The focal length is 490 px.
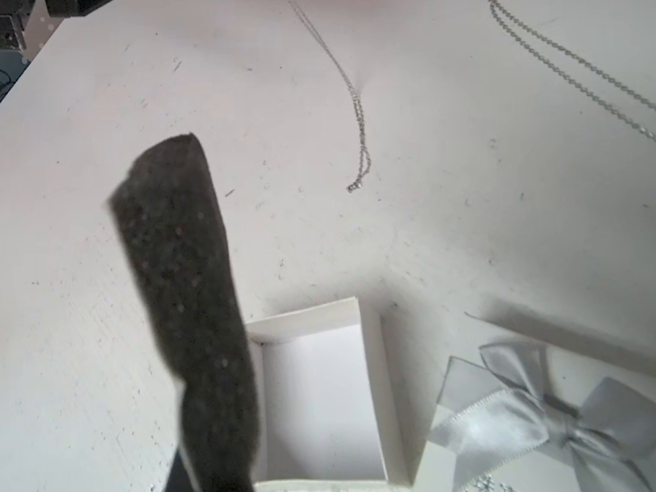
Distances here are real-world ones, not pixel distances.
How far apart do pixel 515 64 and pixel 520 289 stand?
0.392 feet

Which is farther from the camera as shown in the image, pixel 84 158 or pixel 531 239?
pixel 84 158

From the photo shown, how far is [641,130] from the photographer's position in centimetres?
26.2

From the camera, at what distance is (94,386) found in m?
0.33

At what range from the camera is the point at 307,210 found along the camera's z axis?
31.4 centimetres

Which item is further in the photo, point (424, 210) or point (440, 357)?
point (424, 210)

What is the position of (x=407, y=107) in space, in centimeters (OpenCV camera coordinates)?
(4.5, -7.9, 31.2)

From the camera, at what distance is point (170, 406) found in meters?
0.30

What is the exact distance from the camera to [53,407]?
339mm

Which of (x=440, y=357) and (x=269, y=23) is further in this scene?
(x=269, y=23)

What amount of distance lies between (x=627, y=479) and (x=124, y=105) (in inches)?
16.52

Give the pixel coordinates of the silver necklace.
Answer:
(333, 61)

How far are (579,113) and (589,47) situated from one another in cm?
3.7

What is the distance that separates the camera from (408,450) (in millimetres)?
251

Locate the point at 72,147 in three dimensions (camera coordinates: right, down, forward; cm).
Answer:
(-25.5, -9.1, 44.6)

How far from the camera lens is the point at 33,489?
320mm

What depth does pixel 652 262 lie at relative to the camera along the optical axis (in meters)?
0.24

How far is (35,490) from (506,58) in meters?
0.39
